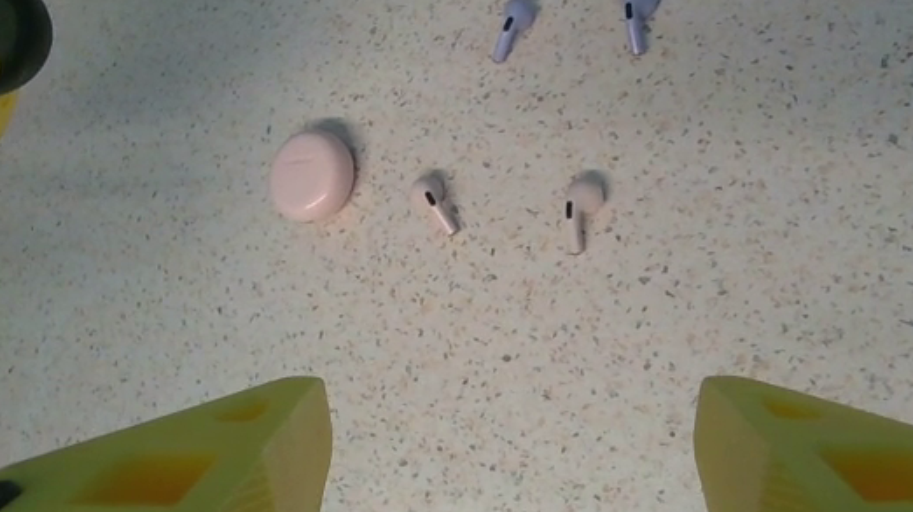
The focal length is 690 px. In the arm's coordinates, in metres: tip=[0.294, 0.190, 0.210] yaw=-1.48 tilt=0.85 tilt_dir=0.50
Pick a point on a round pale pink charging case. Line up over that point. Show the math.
Round pale pink charging case: at (313, 166)
Where the gripper would land: (721, 381)
Offset right in the image ≈ -0.188 m
Offset up in the image ≈ 0.105 m
Image right, in the arm's axes = (cos(yaw), sin(yaw)) = (cos(-1.48), sin(-1.48)) = (0.091, -0.996)
Image up, in the arm's axes = (-sin(yaw), cos(yaw)) = (0.996, 0.091)
Move = offset right · image right + offset up · image up = -0.188 · (0.091, -0.996) + 0.105 · (0.996, 0.091) = (0.087, 0.197) m
Target = tip + move = (0.294, 0.190) + (0.087, 0.197) = (0.381, 0.387) m
Length of the move = √(0.087² + 0.197²) = 0.215 m
Lined up already (within 0.02 m)? 0.215 ≥ 0.02, so no
